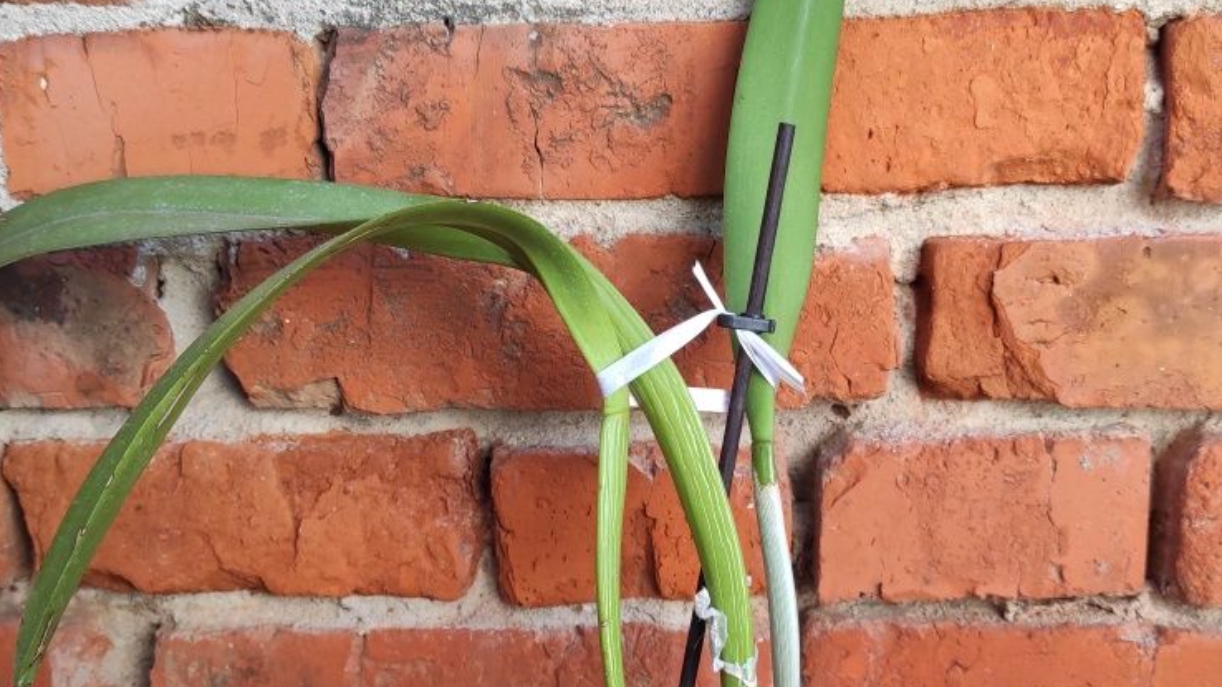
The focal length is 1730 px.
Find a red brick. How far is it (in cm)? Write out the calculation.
Location: (687, 96)
Opposite edges: (325, 113), (1136, 96)
Size in pixels = sqrt((1136 - 325)^2 + (113 - 96)^2) = 811 px
Real size: about 24.9 cm
Distance = focal length * real size / size in pixels = 1730 * 24.9 / 811 = 53.1 cm
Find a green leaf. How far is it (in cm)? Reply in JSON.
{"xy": [793, 73], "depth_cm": 50.3}
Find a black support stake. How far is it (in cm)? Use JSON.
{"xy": [724, 474], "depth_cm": 48.9}
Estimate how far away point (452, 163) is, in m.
0.535
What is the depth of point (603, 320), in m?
0.454
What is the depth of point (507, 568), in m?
0.560
